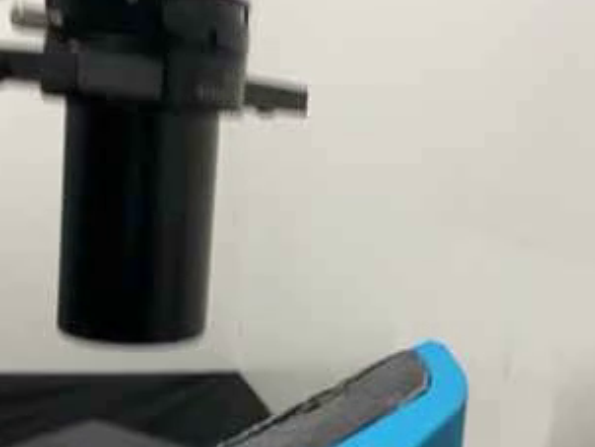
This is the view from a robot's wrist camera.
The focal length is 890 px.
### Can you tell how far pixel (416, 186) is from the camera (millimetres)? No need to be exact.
667 millimetres

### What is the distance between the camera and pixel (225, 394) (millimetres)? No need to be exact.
1175 millimetres

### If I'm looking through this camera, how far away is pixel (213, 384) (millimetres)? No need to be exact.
1206 millimetres

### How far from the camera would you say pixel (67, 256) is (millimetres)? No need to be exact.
271 millimetres

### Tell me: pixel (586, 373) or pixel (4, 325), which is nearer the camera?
Pixel (586, 373)

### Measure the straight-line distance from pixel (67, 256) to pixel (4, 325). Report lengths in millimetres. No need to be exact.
970 millimetres

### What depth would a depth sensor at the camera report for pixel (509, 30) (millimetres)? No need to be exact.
545 millimetres

